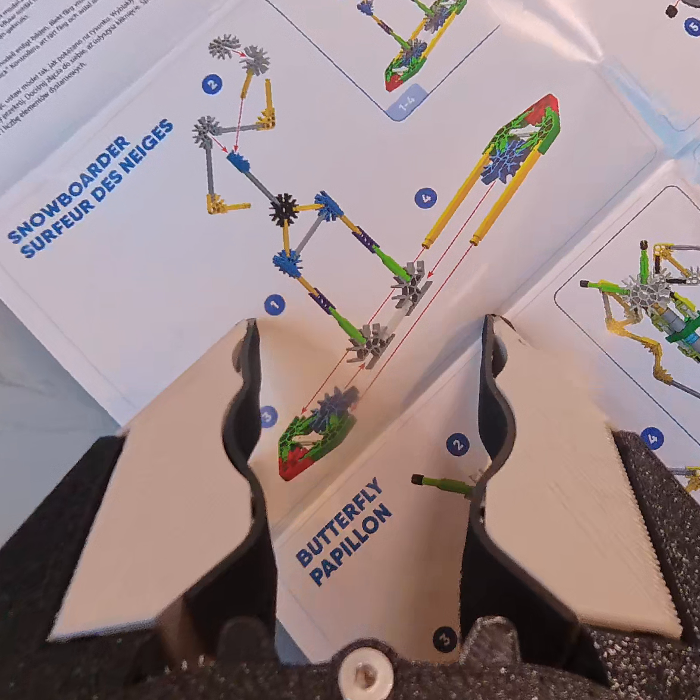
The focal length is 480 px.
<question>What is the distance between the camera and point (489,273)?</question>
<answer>15.2 cm</answer>
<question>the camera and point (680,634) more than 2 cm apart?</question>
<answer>yes</answer>
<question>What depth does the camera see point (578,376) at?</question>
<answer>14.5 cm</answer>
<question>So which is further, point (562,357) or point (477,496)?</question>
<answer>point (562,357)</answer>
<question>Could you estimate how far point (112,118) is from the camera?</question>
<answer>17.1 cm</answer>
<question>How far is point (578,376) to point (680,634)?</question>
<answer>9.8 cm</answer>
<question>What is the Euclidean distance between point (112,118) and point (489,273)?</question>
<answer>13.6 cm</answer>
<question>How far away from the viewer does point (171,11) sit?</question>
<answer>17.5 cm</answer>
